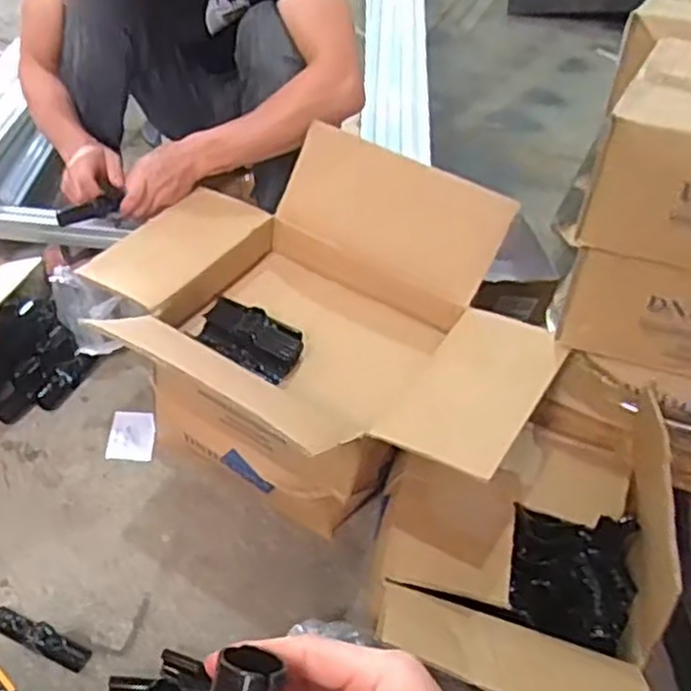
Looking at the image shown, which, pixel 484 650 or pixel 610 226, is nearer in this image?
pixel 484 650

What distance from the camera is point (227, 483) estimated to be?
1058 millimetres

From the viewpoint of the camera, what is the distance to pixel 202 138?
43.79 inches

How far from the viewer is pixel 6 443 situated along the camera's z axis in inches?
41.33

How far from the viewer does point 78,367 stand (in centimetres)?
116.3

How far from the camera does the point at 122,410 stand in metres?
1.14

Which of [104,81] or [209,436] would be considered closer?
[209,436]

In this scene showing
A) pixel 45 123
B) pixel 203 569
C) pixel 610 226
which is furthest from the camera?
pixel 45 123

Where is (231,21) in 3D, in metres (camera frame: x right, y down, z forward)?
(-0.175, -0.474, 1.174)

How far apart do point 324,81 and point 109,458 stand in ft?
1.99

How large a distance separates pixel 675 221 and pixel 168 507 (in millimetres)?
688

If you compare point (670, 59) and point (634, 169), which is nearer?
point (634, 169)

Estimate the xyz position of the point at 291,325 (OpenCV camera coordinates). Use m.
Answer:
(-0.074, -0.024, 1.007)

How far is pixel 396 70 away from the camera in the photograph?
5.387 ft

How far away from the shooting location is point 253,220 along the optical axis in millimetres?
1090

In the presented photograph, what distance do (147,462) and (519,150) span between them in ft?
4.01

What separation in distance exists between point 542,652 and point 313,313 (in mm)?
501

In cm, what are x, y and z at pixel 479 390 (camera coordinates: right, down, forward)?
(15.0, 5.5, 89.1)

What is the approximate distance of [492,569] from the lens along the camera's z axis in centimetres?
85.9

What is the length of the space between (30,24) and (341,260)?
63.8 centimetres

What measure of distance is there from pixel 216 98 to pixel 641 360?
0.84m

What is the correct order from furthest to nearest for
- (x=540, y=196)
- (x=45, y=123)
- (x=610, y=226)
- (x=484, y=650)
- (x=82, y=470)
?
(x=540, y=196) > (x=45, y=123) > (x=82, y=470) > (x=610, y=226) > (x=484, y=650)

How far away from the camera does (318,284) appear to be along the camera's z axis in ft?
3.52
